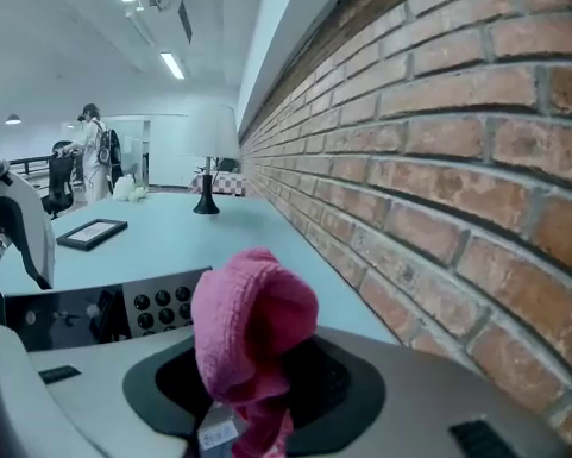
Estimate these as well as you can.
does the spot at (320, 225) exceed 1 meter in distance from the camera No
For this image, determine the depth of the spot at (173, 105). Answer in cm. The spot at (173, 105) sits about 362.2 centimeters away.
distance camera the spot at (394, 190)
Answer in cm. I'd estimate 24.6 centimeters.
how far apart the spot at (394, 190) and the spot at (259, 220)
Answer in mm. Approximately 436 millimeters.
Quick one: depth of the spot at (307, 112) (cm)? The camera is 52.7 centimeters from the spot at (307, 112).
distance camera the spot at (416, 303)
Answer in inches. Around 7.7 inches.
